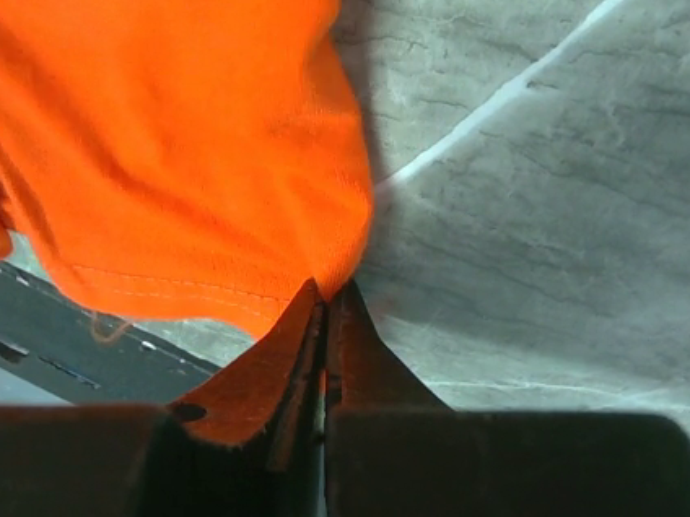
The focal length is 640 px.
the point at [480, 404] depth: 16.7 cm
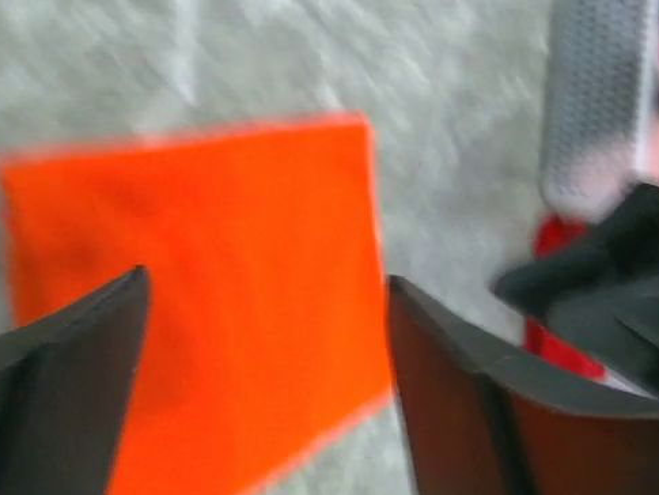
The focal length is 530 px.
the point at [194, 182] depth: 27.3 cm
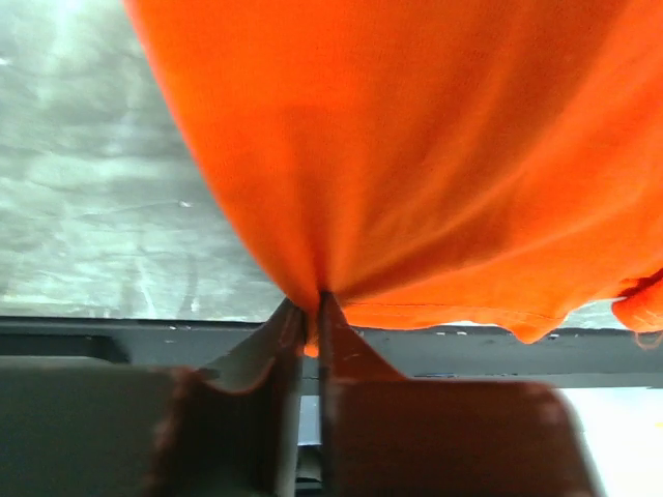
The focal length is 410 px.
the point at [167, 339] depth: 18.1 cm
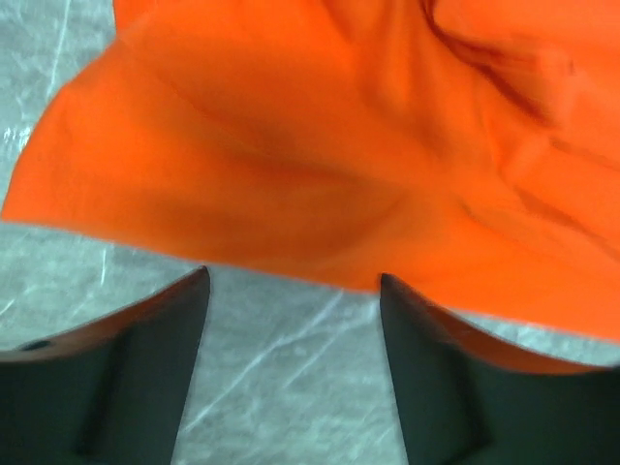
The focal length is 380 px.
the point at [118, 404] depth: 7.8 cm
